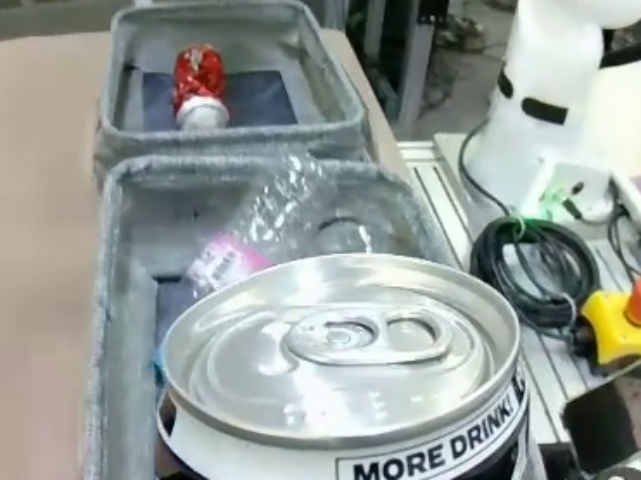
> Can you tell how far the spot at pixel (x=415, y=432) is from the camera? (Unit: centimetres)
8.9 cm.
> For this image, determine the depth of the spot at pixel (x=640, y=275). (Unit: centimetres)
74.0 cm.
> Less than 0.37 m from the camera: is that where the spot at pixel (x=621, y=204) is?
No.
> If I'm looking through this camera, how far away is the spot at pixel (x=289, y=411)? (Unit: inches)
3.7 in.
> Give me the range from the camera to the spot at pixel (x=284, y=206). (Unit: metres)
0.457 m.
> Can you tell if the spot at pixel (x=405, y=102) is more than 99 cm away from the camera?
Yes.
